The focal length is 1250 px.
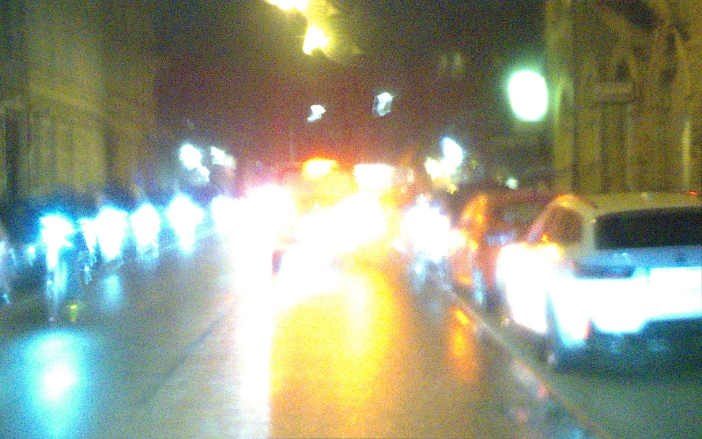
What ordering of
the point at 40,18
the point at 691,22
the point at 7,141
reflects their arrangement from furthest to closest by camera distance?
1. the point at 40,18
2. the point at 7,141
3. the point at 691,22

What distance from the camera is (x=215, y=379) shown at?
1059 cm

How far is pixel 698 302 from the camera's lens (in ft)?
32.8

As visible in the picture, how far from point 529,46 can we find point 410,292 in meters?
29.7

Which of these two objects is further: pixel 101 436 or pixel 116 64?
pixel 116 64

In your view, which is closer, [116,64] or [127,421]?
[127,421]

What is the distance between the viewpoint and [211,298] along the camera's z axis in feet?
58.1

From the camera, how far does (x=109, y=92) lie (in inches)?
1970

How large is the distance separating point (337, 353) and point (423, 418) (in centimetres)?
323

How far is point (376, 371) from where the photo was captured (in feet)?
35.9

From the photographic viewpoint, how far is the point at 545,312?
11.7 metres

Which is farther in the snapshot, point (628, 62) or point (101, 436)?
point (628, 62)

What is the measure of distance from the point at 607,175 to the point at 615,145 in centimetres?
273

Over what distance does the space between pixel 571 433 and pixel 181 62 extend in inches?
2305

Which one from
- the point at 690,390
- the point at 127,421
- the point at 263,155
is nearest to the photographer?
the point at 127,421

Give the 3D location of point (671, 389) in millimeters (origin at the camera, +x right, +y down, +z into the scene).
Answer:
(2474, 1330, 9607)

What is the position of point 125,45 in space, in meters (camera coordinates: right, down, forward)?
(-9.59, -7.24, 53.73)

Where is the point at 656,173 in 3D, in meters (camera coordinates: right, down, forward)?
(5.48, -0.73, 22.29)

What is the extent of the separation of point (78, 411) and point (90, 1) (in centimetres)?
3942

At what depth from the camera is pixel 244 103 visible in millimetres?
78431

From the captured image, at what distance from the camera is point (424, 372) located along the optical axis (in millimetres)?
10688

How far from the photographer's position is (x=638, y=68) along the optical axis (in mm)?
22078

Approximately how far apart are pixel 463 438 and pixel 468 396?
162 cm
